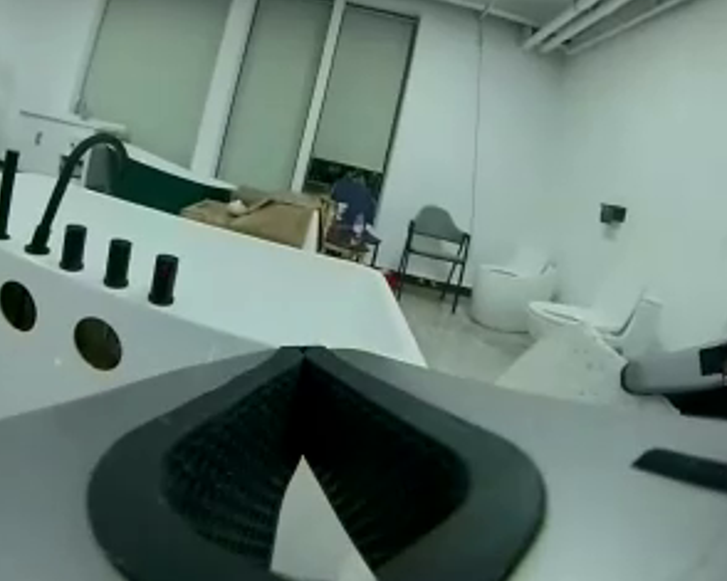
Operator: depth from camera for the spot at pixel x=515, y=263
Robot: 3.3 m.
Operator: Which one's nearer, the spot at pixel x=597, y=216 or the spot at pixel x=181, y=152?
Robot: The spot at pixel x=597, y=216.
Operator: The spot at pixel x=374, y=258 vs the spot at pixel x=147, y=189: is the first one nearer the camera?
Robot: No.
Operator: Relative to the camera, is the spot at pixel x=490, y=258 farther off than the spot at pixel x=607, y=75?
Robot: Yes.
